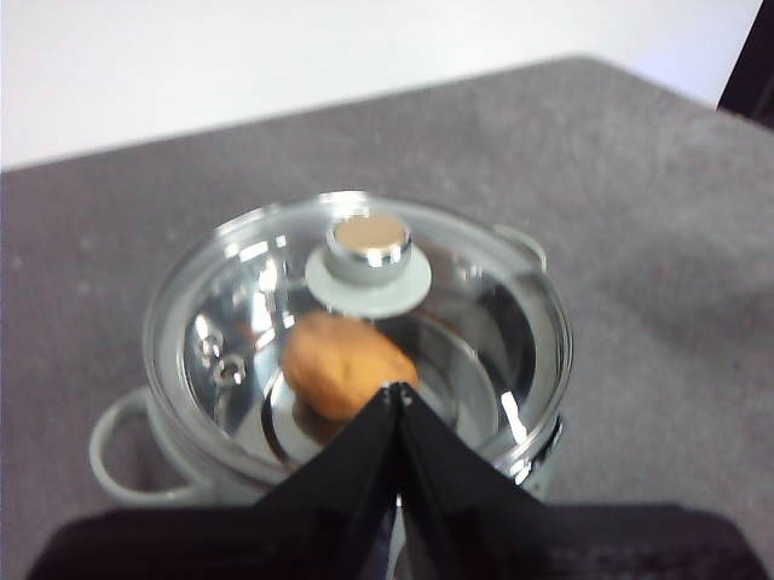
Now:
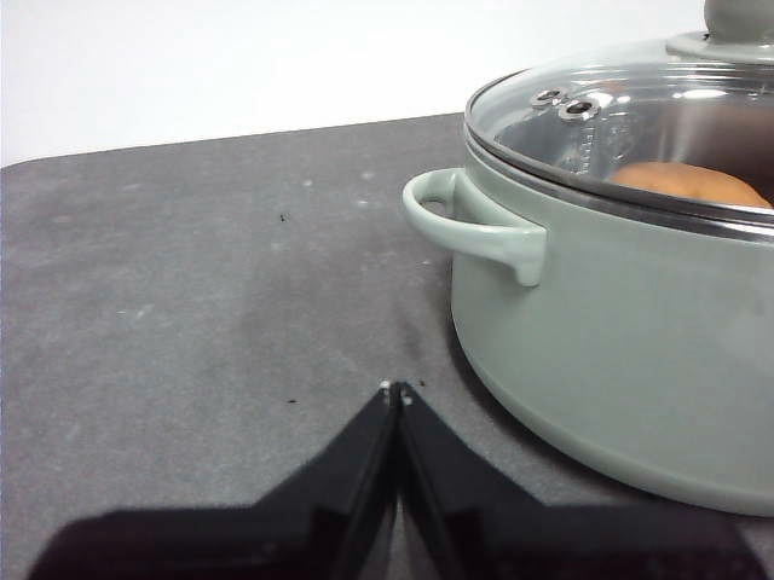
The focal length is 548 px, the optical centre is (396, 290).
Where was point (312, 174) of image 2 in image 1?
[22, 248]
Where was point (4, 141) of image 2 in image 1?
out of view
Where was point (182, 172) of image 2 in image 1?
out of view
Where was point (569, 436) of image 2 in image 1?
out of view
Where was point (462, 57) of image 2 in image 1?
[178, 79]
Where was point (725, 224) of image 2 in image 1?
hidden
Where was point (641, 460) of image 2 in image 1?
out of view
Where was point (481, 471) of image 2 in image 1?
on the gripper
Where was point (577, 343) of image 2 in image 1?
hidden
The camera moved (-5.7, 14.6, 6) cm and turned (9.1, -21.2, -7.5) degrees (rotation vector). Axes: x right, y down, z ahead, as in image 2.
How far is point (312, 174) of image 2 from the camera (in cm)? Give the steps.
Same point in image 1: (22, 248)
Lens distortion: small
Corrected for the turn = (22, 248) rotated by (-9.1, 21.2, 7.5) degrees = (271, 307)
Disparity in y = 307 − 174 = 133 px
Pixels from centre = 307 − 290 = 17 px
Depth = (focal length × move down − pixels from centre × move ahead) ÷ disparity = (548 × 14.6 − 17 × 6) ÷ 133 = (8000.8 − 102) ÷ 133 = 7898.8 ÷ 133 = 59.4 cm
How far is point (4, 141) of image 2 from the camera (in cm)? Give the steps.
Same point in image 1: out of view, so can't triangulate
Depth ≈ 65.8 cm
